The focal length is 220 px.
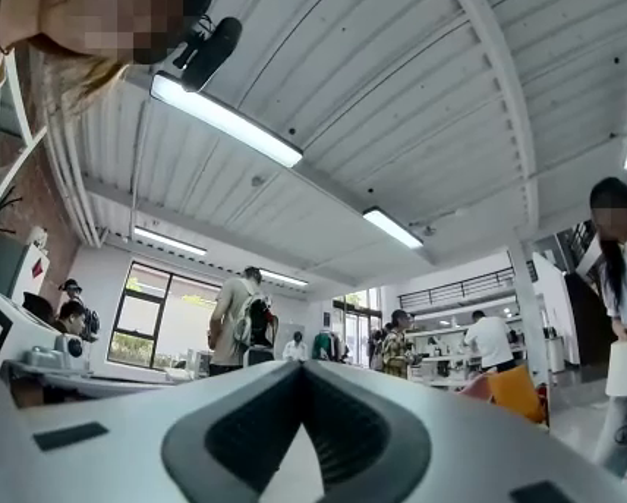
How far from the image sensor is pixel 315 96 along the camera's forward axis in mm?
1603

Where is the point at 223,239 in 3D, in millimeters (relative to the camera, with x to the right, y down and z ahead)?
(-1511, -199, 3526)

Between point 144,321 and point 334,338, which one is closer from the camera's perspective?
point 144,321

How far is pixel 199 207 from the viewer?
2981mm

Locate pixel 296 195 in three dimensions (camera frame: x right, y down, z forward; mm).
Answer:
(-210, -711, 2759)

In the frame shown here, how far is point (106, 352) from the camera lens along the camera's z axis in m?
3.194

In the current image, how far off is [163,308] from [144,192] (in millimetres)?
2982

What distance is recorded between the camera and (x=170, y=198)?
278.4cm

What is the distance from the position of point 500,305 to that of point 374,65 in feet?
26.474

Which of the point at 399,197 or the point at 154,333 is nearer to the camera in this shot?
the point at 399,197

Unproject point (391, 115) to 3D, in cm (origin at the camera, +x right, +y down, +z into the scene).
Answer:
(70.0, -119.2, 172.2)

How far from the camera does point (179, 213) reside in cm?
311.1

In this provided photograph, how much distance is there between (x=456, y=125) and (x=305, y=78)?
142.8cm

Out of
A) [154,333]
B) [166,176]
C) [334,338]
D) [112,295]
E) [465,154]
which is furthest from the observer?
[334,338]

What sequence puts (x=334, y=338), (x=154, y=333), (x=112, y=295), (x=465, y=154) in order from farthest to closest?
(x=334, y=338) → (x=154, y=333) → (x=112, y=295) → (x=465, y=154)

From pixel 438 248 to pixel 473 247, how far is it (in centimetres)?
69.6

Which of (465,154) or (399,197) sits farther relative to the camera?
(399,197)

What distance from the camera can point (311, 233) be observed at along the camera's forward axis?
360.4cm

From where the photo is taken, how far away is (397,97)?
5.142 feet

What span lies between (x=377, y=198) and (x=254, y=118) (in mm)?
1746

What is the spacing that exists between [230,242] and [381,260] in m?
2.943

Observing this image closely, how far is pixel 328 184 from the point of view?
7.938ft

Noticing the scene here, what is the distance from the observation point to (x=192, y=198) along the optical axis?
279.1cm
